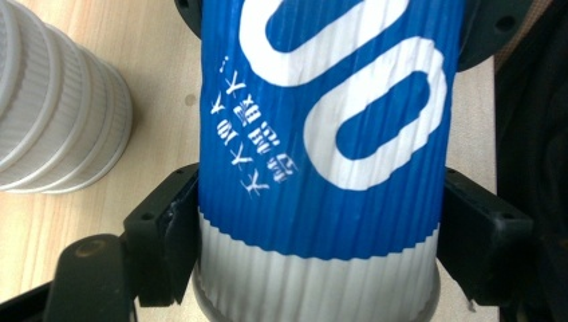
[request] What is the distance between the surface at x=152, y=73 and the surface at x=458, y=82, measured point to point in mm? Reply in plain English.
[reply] The distance of the surface at x=152, y=73 from the surface at x=458, y=82 is about 157 millimetres.
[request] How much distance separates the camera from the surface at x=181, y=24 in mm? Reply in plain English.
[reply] From where the picture was taken, the surface at x=181, y=24 is about 160 millimetres away.
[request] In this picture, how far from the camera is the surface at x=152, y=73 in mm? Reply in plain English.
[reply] Looking through the camera, the surface at x=152, y=73 is about 158 millimetres away.
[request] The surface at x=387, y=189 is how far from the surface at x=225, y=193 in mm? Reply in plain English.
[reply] A string stretched from the surface at x=225, y=193 to the surface at x=387, y=189 would measure 31 millimetres.
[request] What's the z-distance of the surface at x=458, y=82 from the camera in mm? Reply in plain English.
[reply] The surface at x=458, y=82 is at a depth of 138 millimetres.
